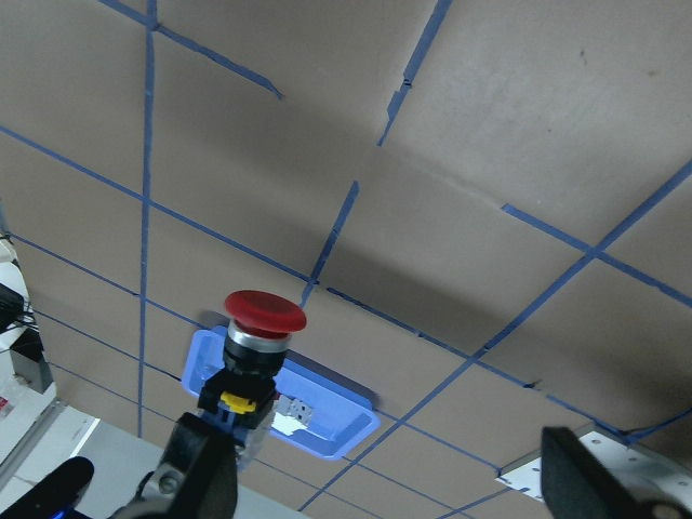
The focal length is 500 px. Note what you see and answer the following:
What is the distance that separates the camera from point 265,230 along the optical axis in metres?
0.62

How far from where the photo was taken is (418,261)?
576 mm

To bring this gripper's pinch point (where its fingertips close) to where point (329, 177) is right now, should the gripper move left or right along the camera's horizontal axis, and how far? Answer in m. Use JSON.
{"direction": "left", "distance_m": 0.032}

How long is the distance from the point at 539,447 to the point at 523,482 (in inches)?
4.58

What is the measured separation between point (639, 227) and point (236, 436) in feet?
1.40

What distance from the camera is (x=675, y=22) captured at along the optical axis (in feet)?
1.12

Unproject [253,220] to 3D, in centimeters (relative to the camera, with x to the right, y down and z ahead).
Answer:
(-11.5, -4.8, 61.3)

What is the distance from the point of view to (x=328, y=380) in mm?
818

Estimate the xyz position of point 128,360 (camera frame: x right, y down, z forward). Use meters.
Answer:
(-0.447, 0.205, 1.021)

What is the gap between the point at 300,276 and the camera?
66.1cm

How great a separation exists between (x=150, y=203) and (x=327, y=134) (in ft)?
0.94

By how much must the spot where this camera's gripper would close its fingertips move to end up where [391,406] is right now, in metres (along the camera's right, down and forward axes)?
(0.060, 0.182, 0.661)

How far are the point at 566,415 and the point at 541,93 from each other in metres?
0.48

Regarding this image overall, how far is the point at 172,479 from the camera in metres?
0.42

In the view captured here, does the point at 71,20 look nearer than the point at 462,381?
Yes

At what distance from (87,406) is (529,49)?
133.9 centimetres

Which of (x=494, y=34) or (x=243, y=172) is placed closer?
(x=494, y=34)

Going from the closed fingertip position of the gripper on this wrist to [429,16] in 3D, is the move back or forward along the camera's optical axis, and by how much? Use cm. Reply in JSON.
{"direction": "forward", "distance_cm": 23.0}

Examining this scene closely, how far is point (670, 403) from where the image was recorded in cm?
61.3

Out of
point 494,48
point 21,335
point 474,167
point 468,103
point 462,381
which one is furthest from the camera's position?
point 21,335

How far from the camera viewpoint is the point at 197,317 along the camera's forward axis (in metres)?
0.82

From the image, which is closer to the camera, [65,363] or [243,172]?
[243,172]

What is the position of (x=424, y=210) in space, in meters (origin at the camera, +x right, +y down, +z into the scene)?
(0.079, -0.051, 0.523)

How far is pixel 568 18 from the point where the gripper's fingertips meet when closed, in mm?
341

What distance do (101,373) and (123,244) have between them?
20.34 inches

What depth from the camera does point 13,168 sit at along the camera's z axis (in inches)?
27.14

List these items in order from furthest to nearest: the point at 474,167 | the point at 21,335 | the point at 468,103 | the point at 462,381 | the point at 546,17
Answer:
the point at 21,335
the point at 462,381
the point at 474,167
the point at 468,103
the point at 546,17
